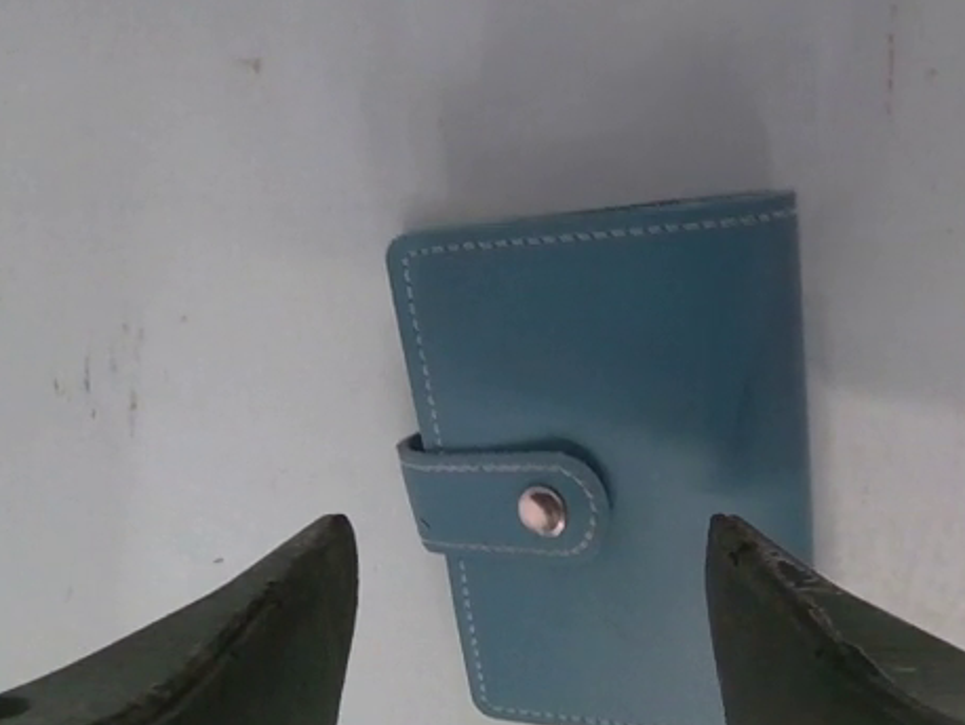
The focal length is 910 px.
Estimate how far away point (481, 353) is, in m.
0.17
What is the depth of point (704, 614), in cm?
17.3
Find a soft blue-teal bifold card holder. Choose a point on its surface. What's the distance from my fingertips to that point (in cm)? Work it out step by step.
Where the fingertips would meet: pixel (528, 539), depth ≈ 14.9 cm
Soft blue-teal bifold card holder: pixel (603, 353), depth ≈ 16.2 cm
Ahead = object depth - fingertip depth = 16.2 - 14.9 = 1.3 cm
Right of the fingertips ≈ 1.3 cm
Down from the fingertips ≈ -3.2 cm
Distance = √(ahead² + right² + down²) = √(1.3² + 1.3² + (-3.2)²) = 3.7 cm
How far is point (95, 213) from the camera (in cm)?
20.5
